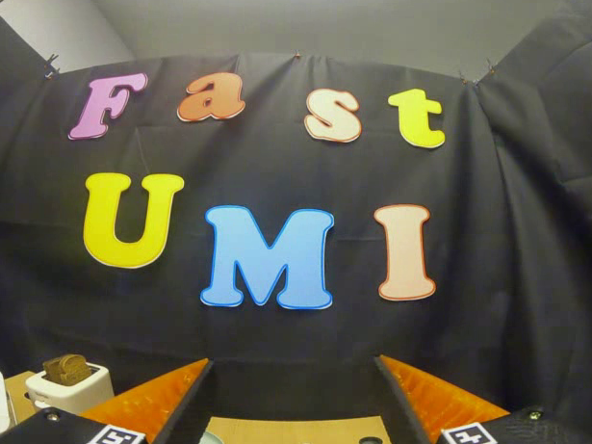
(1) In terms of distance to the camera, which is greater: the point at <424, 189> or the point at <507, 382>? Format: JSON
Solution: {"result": "point at <424, 189>"}
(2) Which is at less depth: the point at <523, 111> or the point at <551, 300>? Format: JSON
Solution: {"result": "point at <551, 300>"}
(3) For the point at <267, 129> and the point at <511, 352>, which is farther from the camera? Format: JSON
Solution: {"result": "point at <267, 129>"}
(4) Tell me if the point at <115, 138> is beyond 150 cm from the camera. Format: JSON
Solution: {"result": false}
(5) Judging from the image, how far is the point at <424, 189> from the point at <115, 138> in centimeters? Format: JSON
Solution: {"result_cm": 102.1}
